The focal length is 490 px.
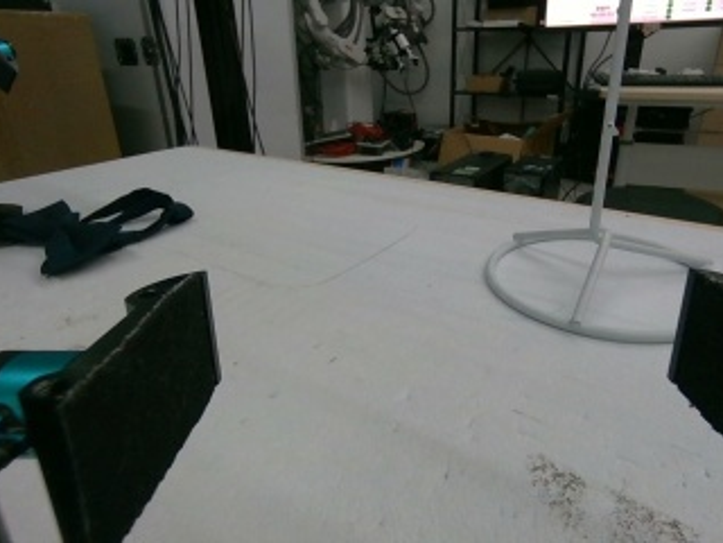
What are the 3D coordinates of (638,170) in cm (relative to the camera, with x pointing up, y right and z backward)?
(35.2, 96.8, -165.3)

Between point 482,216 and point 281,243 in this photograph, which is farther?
point 482,216

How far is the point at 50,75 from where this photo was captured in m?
1.743

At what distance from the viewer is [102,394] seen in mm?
64

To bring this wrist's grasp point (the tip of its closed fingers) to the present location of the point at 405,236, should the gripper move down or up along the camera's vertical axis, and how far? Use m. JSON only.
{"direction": "up", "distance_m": 0.032}

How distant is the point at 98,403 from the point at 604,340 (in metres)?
0.226

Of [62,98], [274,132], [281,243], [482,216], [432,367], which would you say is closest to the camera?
[432,367]

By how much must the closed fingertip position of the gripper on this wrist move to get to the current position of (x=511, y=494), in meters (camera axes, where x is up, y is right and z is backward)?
(-0.066, 0.033, -0.045)

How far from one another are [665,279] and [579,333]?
90 millimetres

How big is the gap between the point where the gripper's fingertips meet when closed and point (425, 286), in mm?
180

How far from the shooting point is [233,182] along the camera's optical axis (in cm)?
52.8

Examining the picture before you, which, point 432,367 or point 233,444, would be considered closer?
point 233,444

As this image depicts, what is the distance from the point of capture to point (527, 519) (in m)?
0.148

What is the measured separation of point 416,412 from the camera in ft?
0.637

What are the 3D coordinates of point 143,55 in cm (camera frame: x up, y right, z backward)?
(90.9, -91.3, -211.3)

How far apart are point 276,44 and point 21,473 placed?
2.561 meters

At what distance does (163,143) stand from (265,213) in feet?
6.753

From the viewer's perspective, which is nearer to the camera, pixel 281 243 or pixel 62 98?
pixel 281 243

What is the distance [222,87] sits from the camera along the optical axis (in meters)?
1.422

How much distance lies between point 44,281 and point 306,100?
2.968 m

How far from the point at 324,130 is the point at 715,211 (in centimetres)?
258.3

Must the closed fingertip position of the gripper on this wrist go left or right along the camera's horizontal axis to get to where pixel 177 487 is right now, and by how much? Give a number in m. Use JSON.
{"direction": "left", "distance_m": 0.077}

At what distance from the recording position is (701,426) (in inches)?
6.93

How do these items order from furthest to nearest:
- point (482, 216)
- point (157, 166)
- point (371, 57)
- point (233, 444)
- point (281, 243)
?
point (371, 57), point (157, 166), point (482, 216), point (281, 243), point (233, 444)

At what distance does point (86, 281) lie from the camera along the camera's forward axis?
31.9cm

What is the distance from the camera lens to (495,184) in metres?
1.764

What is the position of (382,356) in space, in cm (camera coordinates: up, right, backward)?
(-4.0, 1.0, -23.0)
